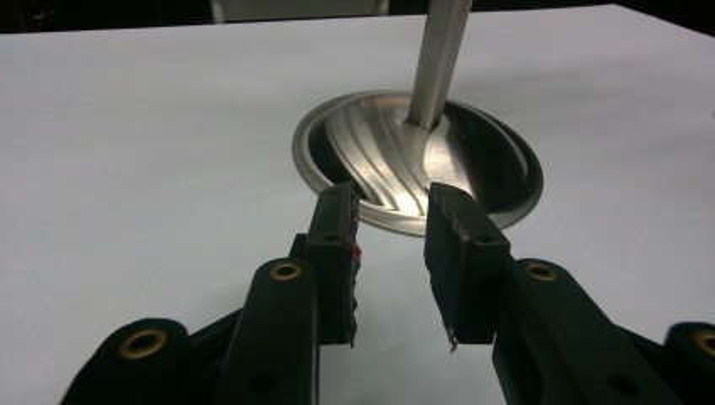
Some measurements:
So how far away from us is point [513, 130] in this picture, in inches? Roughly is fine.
About 9 inches from the camera.
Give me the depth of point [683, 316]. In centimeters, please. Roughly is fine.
Roughly 15 centimeters from the viewpoint.
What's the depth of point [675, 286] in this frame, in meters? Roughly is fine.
About 0.16 meters from the camera.
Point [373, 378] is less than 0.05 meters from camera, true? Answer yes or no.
no
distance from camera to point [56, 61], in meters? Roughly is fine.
Roughly 0.27 meters.
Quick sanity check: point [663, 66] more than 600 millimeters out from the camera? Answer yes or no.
no
